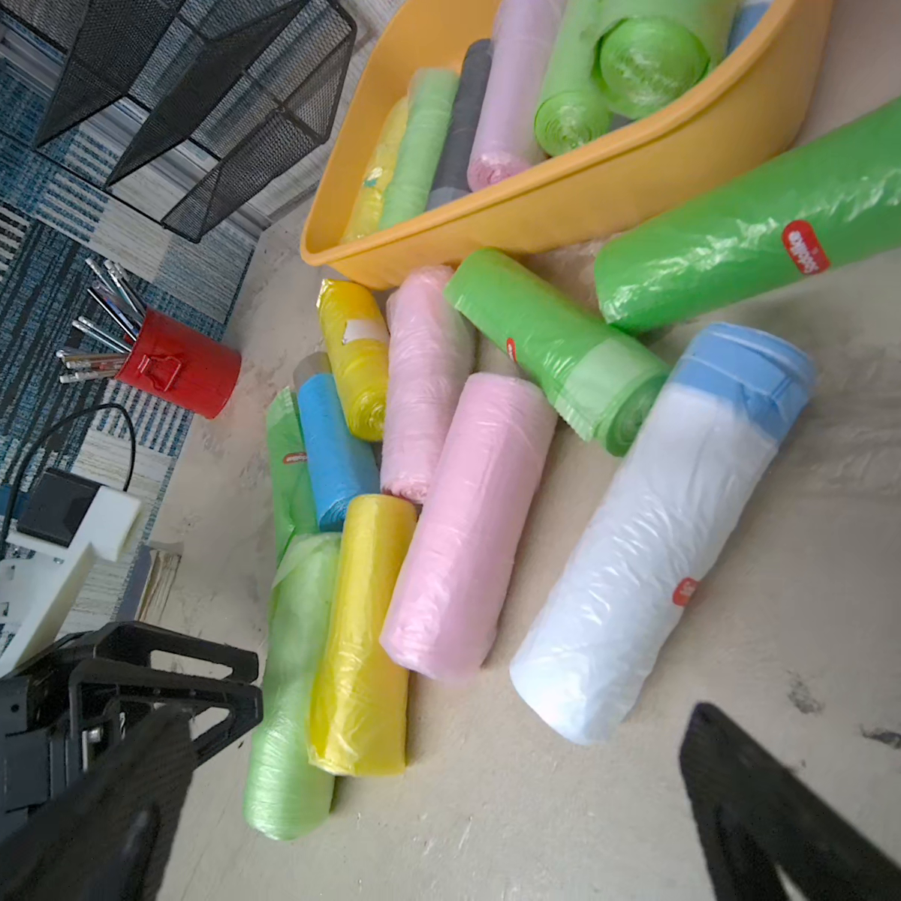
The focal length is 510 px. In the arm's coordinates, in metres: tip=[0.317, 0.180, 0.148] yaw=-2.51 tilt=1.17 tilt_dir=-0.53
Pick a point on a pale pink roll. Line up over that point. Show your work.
Pale pink roll: pixel (451, 586)
Spot straight below the gripper: (695, 757)
Offset right in the image ≈ -0.076 m
Offset up in the image ≈ 0.063 m
Image right, in the arm's axes = (cos(yaw), sin(yaw)) = (cos(-2.51), sin(-2.51)) = (-0.807, -0.590)
Image up, in the arm's axes = (-sin(yaw), cos(yaw)) = (0.590, -0.807)
Move = offset right × image right + offset up × image up = -0.076 × (-0.807, -0.590) + 0.063 × (0.590, -0.807) = (0.099, -0.006) m
Goal = tip + move = (0.317, 0.180) + (0.099, -0.006) = (0.416, 0.174) m
Length of the move = √(0.099² + (-0.006)²) = 0.099 m
Lined up before the move (within 0.02 m)? 0.099 ≥ 0.02, so no
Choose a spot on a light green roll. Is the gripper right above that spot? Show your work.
Light green roll: pixel (436, 82)
Spot straight below the gripper: (695, 757)
Offset right in the image ≈ -0.062 m
Offset up in the image ≈ 0.415 m
Image right, in the arm's axes = (cos(yaw), sin(yaw)) = (cos(-2.51), sin(-2.51)) = (-0.807, -0.590)
Image up, in the arm's axes = (-sin(yaw), cos(yaw)) = (0.590, -0.807)
Move = offset right × image right + offset up × image up = -0.062 × (-0.807, -0.590) + 0.415 × (0.590, -0.807) = (0.295, -0.298) m
Goal = tip + move = (0.317, 0.180) + (0.295, -0.298) = (0.612, -0.118) m
Length of the move = √(0.295² + (-0.298)²) = 0.419 m
Lined up (within 0.02 m)? 0.419 ≥ 0.02, so no
